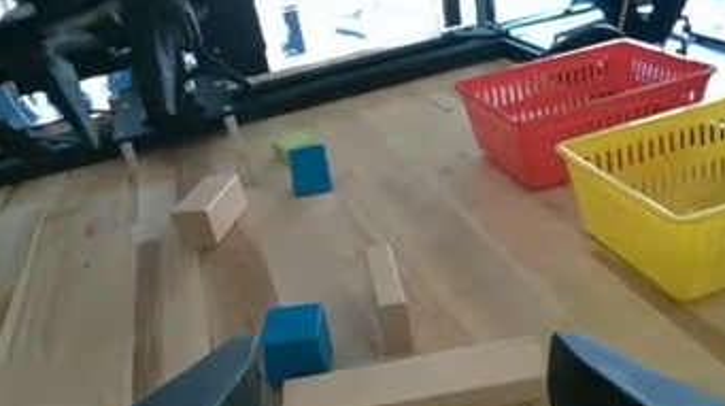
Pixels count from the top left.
Which horizontal and vertical shift centers the end effector on the wood block at pixel (460, 381), in cm? Reply in plain English.
Answer: 4.0 centimetres right and 10.9 centimetres down.
Fingertips to the small blue cube at pixel (309, 168), what's the distance, in cm? Reply in plain English.
Answer: 44.6 centimetres from the fingertips.
Is the fingertip distance to the blue block at pixel (296, 336) shorter than 38 centimetres? Write 1 for yes and 0 for no.
Answer: 1
